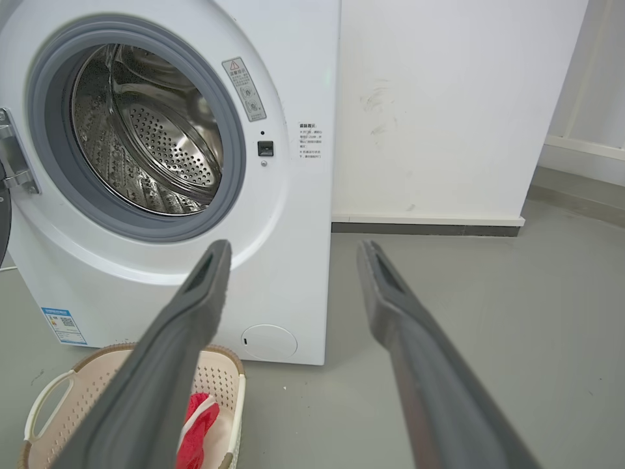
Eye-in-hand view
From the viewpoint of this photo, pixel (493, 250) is 109.0 cm away.
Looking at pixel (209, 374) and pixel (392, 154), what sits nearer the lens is pixel (209, 374).
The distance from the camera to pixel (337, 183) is 109.7 cm.
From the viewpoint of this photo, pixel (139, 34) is 38.6 cm away.
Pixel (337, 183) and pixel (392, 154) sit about 19.5 cm from each other.
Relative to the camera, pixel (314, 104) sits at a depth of 40.8 cm.
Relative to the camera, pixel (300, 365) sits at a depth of 70.8 cm.
